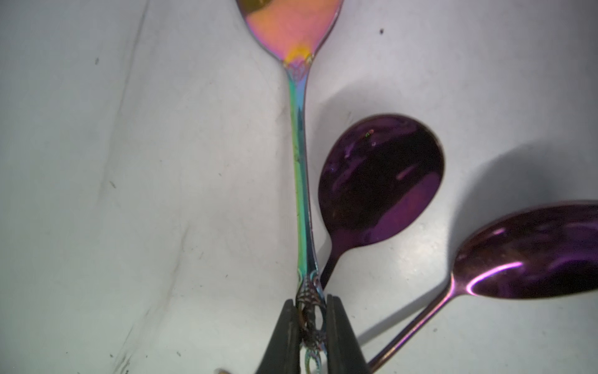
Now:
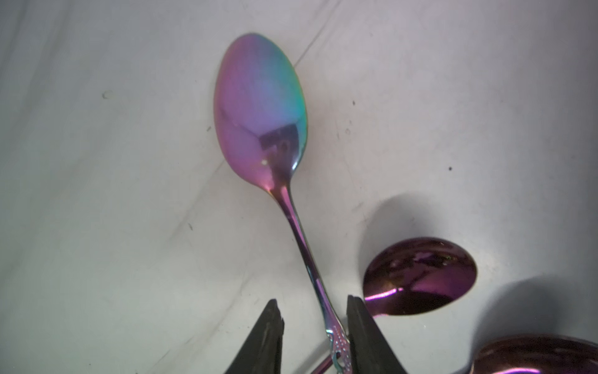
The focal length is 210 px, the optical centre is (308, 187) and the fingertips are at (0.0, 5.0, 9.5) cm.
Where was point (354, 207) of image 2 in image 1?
[277, 115]
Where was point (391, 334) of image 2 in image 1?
[356, 266]
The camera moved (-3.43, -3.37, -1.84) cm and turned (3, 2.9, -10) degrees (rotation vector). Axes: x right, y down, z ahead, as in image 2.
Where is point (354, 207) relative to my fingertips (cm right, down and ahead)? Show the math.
Same point in image 1: (277, 115)
Lens distortion: small
Without the rotation = (277, 115) rotated by (-3, -2.9, 10) degrees = (279, 121)
Shift in y = 121 - 207 = -86 px
Pixels from centre = 121 - 187 = -66 px
Depth = (focal length * move down - pixels from centre * move ahead) / shift = (210 * (-3.37) - (-66) * (-1.84)) / (-86) = (-707.7 - 121.44) / (-86) = -829.14 / (-86) = 9.6 cm
Right of the camera = (x - centre x) * depth / focal length = (354 - 308) * 9.6 / 210 = 2.1 cm
Down from the camera = (y - centre y) * depth / focal length = (207 - 187) * 9.6 / 210 = 0.9 cm
From the fingertips = (right, down, depth) - fingertips = (2.1, 0.9, 9.6) - (0.0, 5.0, 9.5) = (2.1, -4.1, 0.1) cm
Between the fingers? no
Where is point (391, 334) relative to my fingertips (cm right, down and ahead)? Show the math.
Same point in image 1: (356, 266)
Lens distortion: small
Without the rotation = (356, 266) rotated by (-3, -2.9, 10) degrees = (330, 284)
Shift in x = 330 - 391 = -61 px
Pixels from centre = 330 - 308 = 22 px
Depth = (focal length * move right - pixels from centre * move ahead) / shift = (210 * (-3.43) - 22 * (-1.84)) / (-61) = (-720.3 - (-40.48)) / (-61) = -679.82 / (-61) = 11.1 cm
Right of the camera ≈ 4.4 cm
Down from the camera ≈ 7.3 cm
From the fingertips = (right, down, depth) - fingertips = (4.4, 7.3, 11.1) - (0.0, 5.0, 9.5) = (4.4, 2.3, 1.6) cm
Between the fingers? no
